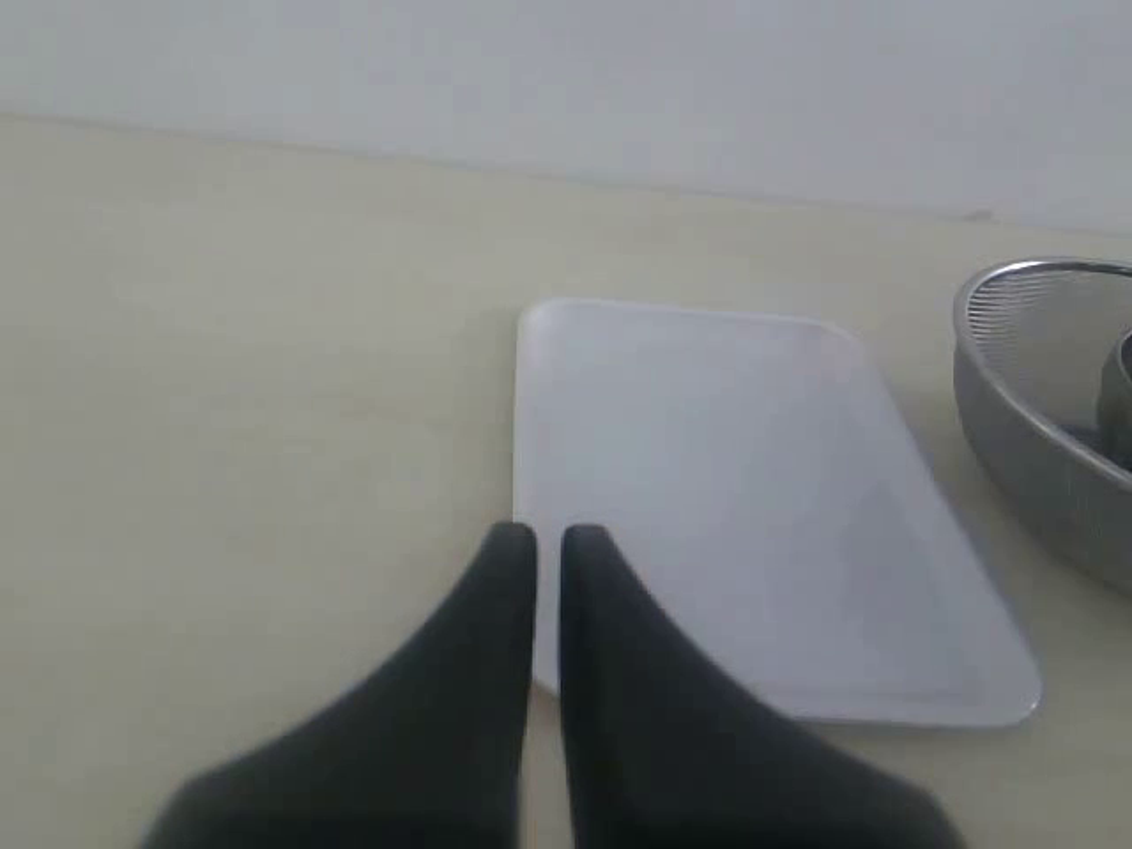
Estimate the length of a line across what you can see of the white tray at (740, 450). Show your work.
Physical size: about 19.7 cm
Edge pixels: (516, 493), (963, 532)
Size in the image = sqrt((963 - 516)^2 + (532 - 493)^2) = 449 px
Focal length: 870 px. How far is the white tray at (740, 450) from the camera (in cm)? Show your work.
Depth = focal length * physical size / size in the image = 870 * 19.7 / 449 = 38.2 cm
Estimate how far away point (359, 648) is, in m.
0.305
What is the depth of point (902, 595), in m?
0.354
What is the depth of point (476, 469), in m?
0.386
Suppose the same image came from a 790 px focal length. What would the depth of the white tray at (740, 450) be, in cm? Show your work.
Depth = focal length * physical size / size in the image = 790 * 19.7 / 449 = 34.7 cm
